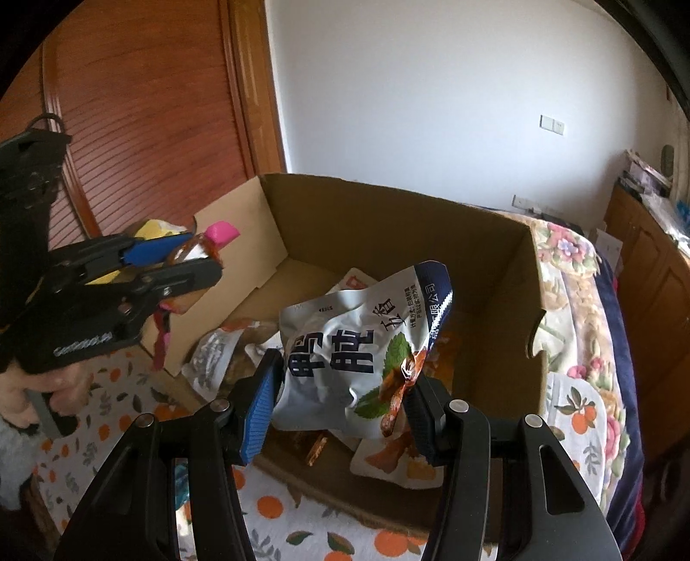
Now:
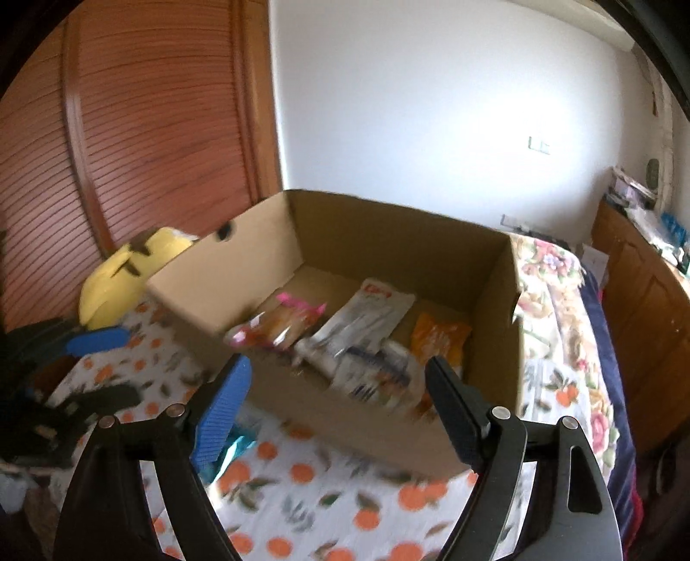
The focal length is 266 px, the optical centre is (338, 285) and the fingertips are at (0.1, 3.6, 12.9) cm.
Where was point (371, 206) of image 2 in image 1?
[357, 189]
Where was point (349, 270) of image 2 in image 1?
[338, 263]
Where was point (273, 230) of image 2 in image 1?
[248, 221]
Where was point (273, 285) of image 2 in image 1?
[251, 285]
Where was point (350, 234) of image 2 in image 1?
[335, 222]
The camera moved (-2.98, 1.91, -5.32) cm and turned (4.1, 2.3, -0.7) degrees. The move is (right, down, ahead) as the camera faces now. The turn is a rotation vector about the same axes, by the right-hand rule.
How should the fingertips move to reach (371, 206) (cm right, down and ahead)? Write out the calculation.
Same point in image 1: (357, 189)
Lens distortion: small
Corrected for the turn = (357, 189) rotated by (-4.1, -2.3, 0.7) degrees = (347, 210)
Disparity in x = 347 - 371 = -24 px
Pixels from centre = 347 - 338 = 9 px
Depth = (focal length * move right - pixels from centre * move ahead) / disparity = (266 * (-2.98) - 9 * (-5.32)) / (-24) = (-792.68 - (-47.88)) / (-24) = -744.8 / (-24) = 31.0 cm
Right of the camera ~ 4.0 cm
Down from the camera ~ -9.6 cm
From the fingertips = (right, down, depth) - fingertips = (4.0, -9.6, 31.0) - (0.1, 3.6, 12.9) = (3.9, -13.2, 18.1) cm
Between the fingers? no
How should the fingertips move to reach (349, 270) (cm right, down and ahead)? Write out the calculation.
Same point in image 1: (338, 263)
Lens distortion: small
Corrected for the turn = (338, 263) rotated by (-4.1, -2.3, 0.7) degrees = (327, 282)
Disparity in x = 327 - 349 = -22 px
Pixels from centre = 327 - 338 = -11 px
Depth = (focal length * move right - pixels from centre * move ahead) / disparity = (266 * (-2.98) - (-11) * (-5.32)) / (-22) = (-792.68 - 58.52) / (-22) = -851.2 / (-22) = 38.7 cm
Right of the camera = (x - centre x) * depth / focal length = (349 - 338) * 38.7 / 266 = 1.6 cm
Down from the camera = (y - centre y) * depth / focal length = (270 - 285) * 38.7 / 266 = -2.2 cm
From the fingertips = (right, down, depth) - fingertips = (1.6, -2.2, 38.7) - (0.1, 3.6, 12.9) = (1.5, -5.8, 25.8) cm
Between the fingers? no
